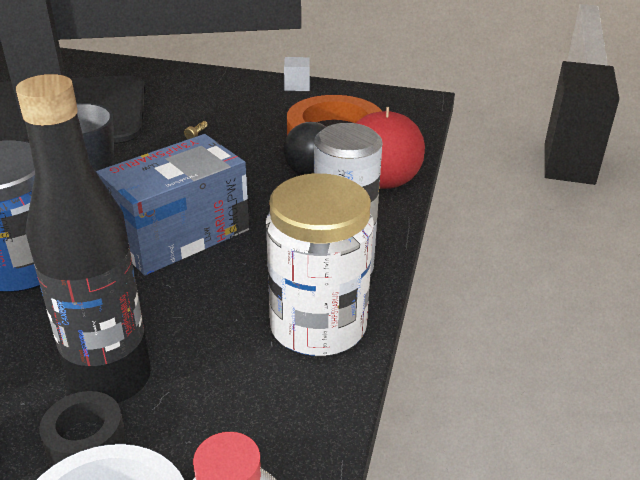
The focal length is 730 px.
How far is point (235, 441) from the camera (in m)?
0.340
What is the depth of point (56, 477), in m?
0.416
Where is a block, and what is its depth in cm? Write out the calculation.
Position in the image: (297, 74)
Opposite edges: (297, 57), (297, 90)
Size in pixels = 90 - 57 = 33 px
Real size ≈ 4.2 cm
Distance from the camera = focal length · real size / size in pixels = 730 · 4.2 / 33 = 92.9 cm
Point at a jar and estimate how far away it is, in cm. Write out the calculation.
Position in the image: (319, 263)
Opposite edges: (319, 173), (319, 355)
Size in pixels = 355 - 173 = 182 px
Real size ≈ 13.7 cm
Distance from the camera = focal length · real size / size in pixels = 730 · 13.7 / 182 = 55.0 cm
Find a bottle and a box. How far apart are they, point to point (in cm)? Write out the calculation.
Bottle: pixel (80, 250), depth ≈ 44.1 cm
Box: pixel (179, 200), depth ≈ 62.3 cm
Gap across the image ≈ 4.7 cm
Depth gap = 62.3 - 44.1 = 18.2 cm
Total distance = √(gap across the image² + depth gap²) = √(4.7² + 18.2²) = 18.8 cm
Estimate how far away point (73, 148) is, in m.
0.421
